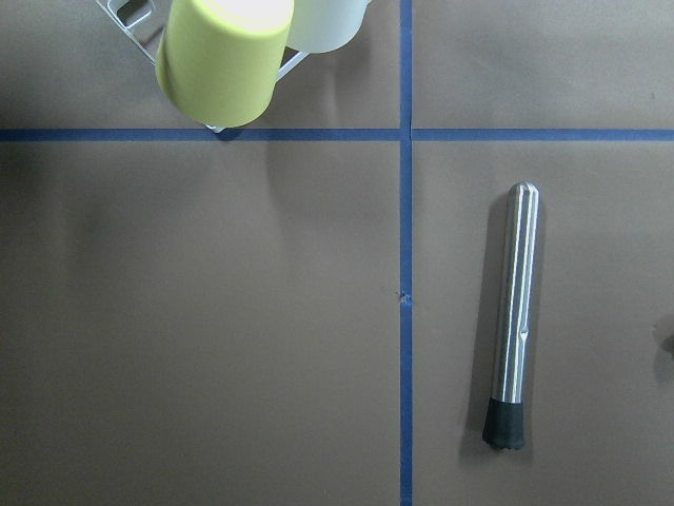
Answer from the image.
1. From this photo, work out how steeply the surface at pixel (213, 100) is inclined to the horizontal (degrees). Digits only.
67
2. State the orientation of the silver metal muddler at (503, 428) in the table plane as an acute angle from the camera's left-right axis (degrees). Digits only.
86
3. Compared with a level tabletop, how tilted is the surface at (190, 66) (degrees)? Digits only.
59
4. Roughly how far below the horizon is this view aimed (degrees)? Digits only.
89
